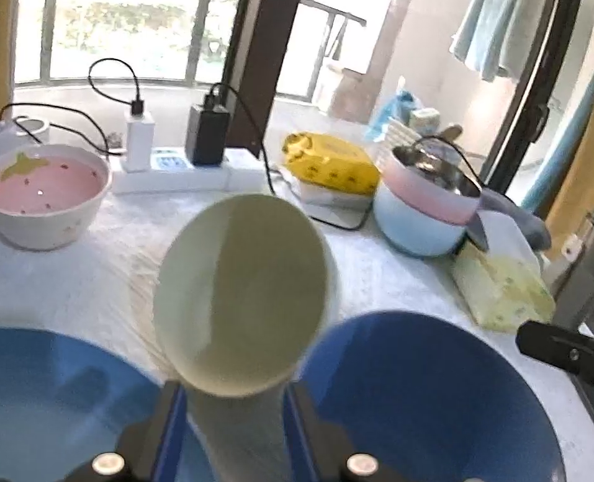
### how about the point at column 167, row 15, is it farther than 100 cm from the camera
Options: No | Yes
Yes

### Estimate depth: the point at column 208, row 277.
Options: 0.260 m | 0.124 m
0.260 m

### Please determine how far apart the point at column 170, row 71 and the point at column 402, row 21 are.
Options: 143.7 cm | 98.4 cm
143.7 cm

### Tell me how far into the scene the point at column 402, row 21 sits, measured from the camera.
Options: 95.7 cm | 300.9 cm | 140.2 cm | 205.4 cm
205.4 cm

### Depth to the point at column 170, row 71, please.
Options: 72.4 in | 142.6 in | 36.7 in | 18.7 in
72.4 in

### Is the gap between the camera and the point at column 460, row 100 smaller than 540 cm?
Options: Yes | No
Yes

